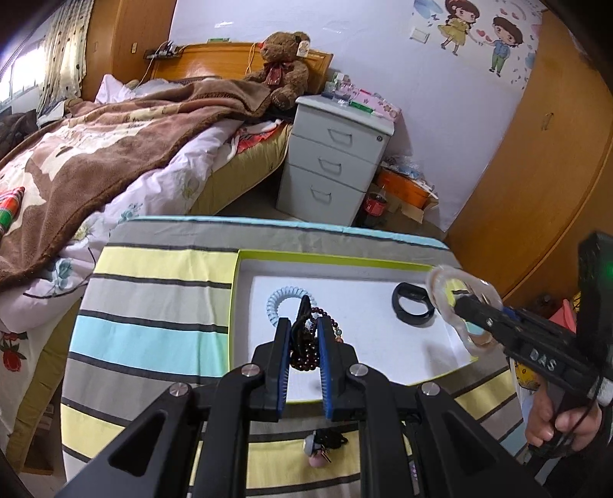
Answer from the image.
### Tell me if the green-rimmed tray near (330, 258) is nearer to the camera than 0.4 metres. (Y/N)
Y

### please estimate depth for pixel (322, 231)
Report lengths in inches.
That's 13.4 inches.

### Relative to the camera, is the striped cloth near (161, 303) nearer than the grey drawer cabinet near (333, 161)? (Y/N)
Y

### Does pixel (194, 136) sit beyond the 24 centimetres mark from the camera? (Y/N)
Y

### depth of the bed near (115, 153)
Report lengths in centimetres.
Estimated at 47.1 centimetres.

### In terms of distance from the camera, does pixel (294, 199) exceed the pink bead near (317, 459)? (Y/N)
Y

